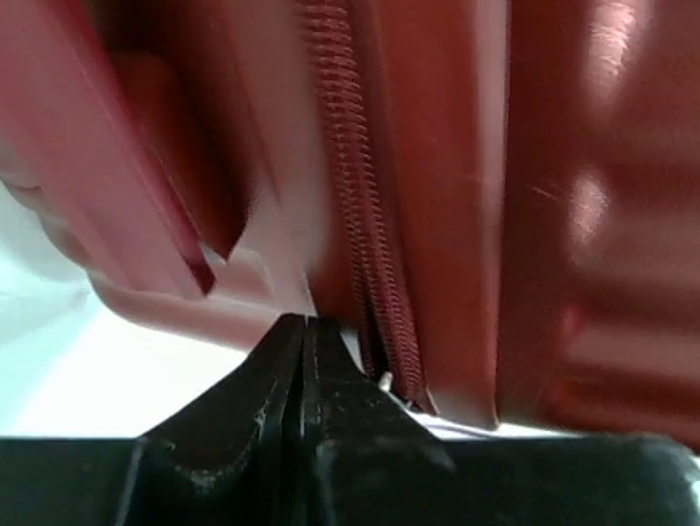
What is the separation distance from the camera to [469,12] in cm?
7.5

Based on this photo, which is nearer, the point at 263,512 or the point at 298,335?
the point at 263,512

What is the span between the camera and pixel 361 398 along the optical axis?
0.306 feet

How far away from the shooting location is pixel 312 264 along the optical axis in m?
0.125

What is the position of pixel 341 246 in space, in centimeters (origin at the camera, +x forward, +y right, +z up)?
(11.7, -0.2, 0.3)

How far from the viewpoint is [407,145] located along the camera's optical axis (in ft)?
0.303

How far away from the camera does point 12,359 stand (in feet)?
0.645

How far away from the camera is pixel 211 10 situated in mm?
86

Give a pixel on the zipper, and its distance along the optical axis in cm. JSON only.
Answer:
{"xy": [350, 189], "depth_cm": 10.4}

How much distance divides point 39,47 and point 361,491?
7.7cm

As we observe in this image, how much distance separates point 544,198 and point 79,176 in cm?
7.6

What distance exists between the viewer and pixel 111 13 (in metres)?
0.093

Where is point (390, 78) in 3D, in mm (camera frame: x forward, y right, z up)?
(84, 5, 25)

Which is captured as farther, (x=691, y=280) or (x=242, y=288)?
(x=242, y=288)

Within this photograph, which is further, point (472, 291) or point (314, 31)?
point (472, 291)

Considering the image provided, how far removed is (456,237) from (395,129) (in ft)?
0.077

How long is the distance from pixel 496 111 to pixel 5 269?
16.3 centimetres

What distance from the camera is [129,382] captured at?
0.256 metres
